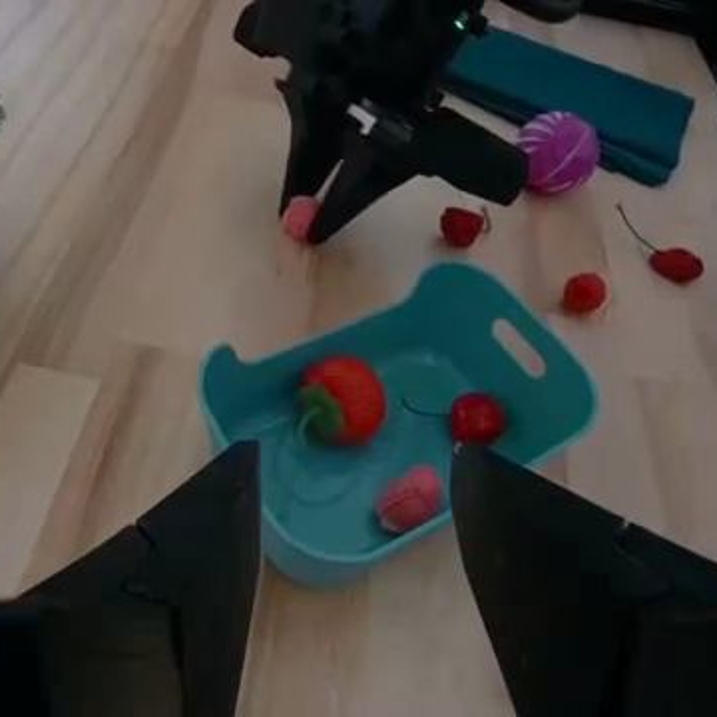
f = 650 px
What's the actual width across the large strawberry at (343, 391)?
~0.037 meters

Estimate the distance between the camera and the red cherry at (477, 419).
~0.300 meters

